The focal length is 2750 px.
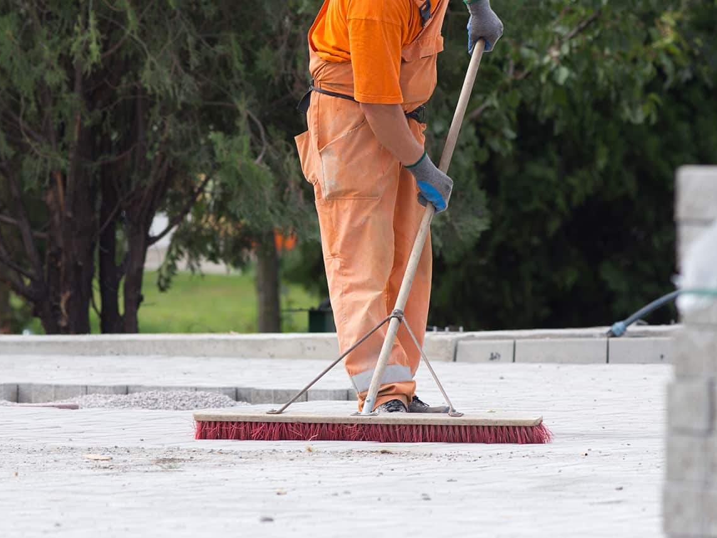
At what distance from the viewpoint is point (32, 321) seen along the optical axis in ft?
119

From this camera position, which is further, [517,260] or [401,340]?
[517,260]

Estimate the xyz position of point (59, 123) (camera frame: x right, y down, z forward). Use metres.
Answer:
(-2.48, -1.21, 22.87)

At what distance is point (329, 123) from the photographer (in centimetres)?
1113

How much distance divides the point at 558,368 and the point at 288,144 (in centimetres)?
550

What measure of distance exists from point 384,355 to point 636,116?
15386 millimetres

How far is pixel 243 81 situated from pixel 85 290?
3.15m

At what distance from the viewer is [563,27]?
2438 centimetres

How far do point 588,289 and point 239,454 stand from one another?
2271 centimetres

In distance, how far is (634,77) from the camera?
25376mm

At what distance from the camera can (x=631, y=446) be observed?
31.8ft

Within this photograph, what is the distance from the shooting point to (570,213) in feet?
103

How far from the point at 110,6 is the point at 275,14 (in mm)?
1847

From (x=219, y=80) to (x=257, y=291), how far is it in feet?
35.2

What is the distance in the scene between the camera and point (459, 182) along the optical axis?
2353 centimetres

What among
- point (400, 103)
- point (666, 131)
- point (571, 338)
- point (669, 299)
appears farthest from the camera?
point (666, 131)

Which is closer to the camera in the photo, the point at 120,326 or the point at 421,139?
the point at 421,139

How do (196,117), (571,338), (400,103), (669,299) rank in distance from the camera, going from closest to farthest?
(400,103) → (669,299) → (571,338) → (196,117)

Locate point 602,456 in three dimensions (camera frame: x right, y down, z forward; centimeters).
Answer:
(81, 62, 912)

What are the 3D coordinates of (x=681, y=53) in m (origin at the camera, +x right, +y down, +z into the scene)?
(3.14, -2.09, 26.70)

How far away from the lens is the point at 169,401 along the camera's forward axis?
1377 cm

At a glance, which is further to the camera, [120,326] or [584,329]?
[120,326]

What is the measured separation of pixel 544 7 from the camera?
23470mm
